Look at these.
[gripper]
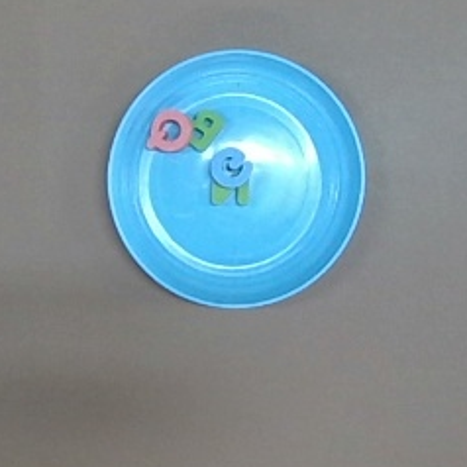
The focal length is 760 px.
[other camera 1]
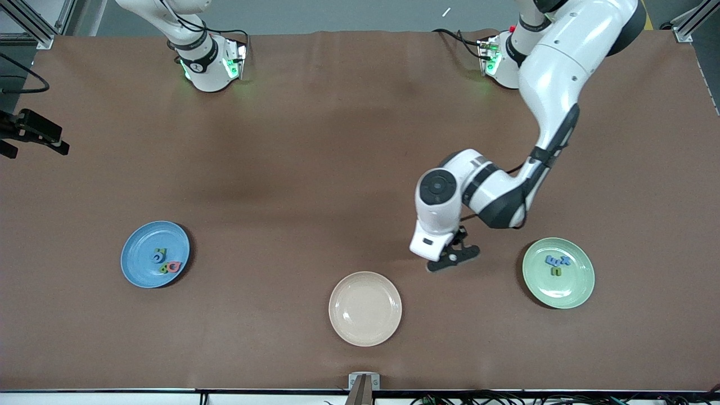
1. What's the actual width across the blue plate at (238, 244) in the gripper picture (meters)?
0.198 metres.
